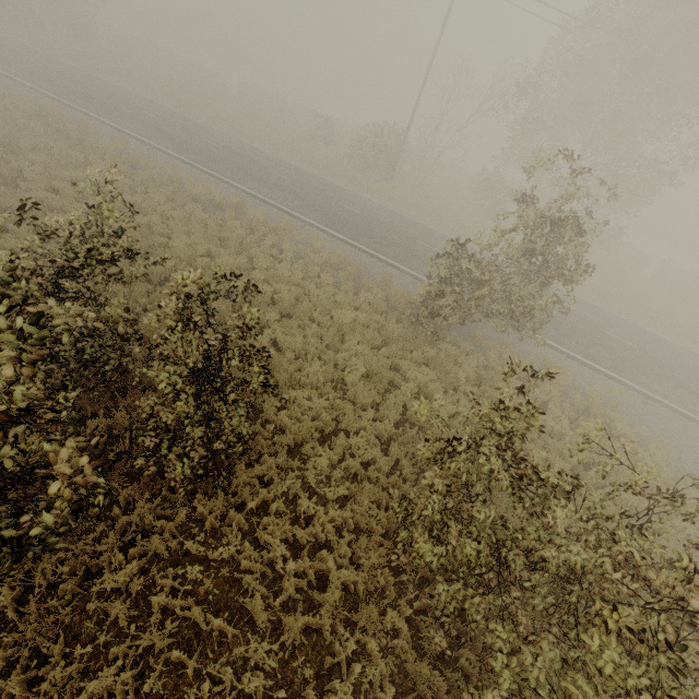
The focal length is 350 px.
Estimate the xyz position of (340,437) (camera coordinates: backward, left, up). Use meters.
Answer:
(-8.16, 0.22, -2.05)

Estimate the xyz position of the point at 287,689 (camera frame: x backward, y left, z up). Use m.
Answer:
(-4.91, 0.87, -4.78)

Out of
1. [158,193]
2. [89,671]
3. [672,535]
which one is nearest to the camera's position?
[89,671]

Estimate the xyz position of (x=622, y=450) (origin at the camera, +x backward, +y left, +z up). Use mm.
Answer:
(-10195, -7949, -2947)

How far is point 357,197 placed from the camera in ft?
71.4

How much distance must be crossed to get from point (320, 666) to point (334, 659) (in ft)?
0.77

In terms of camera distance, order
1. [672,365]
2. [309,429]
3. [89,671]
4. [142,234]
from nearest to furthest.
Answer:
[89,671], [309,429], [142,234], [672,365]

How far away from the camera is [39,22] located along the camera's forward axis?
33000 mm

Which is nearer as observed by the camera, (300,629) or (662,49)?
(300,629)

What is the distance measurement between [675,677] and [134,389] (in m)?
8.34

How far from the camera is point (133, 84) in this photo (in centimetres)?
2861

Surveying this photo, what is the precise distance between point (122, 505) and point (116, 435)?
158cm

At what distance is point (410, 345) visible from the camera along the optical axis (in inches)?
438

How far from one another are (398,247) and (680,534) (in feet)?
46.5

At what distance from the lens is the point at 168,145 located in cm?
1931

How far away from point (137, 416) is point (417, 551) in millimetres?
5974

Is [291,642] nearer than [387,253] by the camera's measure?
Yes

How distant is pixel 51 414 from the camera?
279 centimetres

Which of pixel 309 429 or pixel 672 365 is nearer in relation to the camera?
pixel 309 429

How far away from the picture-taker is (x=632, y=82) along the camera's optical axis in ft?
53.1

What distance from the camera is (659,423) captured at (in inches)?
486

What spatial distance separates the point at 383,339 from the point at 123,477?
26.6 feet

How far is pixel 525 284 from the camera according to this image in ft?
34.3
